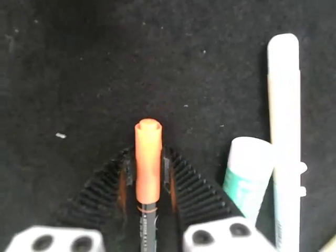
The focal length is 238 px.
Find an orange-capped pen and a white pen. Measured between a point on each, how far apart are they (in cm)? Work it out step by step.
Orange-capped pen: at (148, 152), depth ≈ 11.5 cm
White pen: at (284, 120), depth ≈ 11.3 cm
Gap in the image plane ≈ 6.6 cm
Depth gap = 11.5 − 11.3 = 0.2 cm
Total distance = √(gap in the image plane² + depth gap²) = √(6.6² + 0.2²) = 6.6 cm
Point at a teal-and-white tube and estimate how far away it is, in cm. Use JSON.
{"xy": [247, 176], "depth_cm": 11.5}
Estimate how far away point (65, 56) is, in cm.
10.4
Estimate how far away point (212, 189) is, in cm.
9.8
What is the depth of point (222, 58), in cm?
10.6
